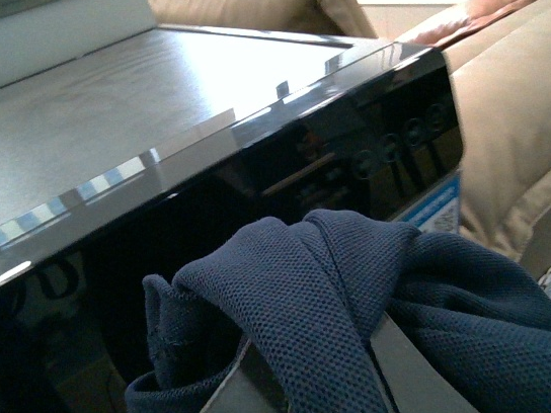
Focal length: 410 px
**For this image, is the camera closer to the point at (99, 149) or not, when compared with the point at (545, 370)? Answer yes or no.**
no

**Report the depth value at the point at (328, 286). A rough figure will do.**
7 cm

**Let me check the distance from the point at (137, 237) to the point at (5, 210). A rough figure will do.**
10 cm

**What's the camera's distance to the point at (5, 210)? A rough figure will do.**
22 cm

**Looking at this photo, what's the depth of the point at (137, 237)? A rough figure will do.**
18 cm

